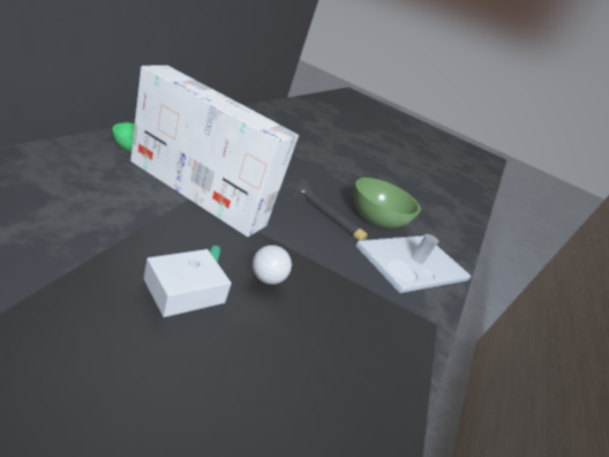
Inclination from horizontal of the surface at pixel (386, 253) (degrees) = 0 deg
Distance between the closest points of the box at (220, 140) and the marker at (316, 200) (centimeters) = 10.7 centimetres
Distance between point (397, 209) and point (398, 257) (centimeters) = 13.0 centimetres
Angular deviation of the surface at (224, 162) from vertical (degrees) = 0 deg
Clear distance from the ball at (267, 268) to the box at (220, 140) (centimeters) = 5.3 centimetres
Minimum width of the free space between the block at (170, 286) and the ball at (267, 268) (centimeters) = 4.1 centimetres
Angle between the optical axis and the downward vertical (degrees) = 60 deg
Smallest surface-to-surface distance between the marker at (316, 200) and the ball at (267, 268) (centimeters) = 15.7 centimetres
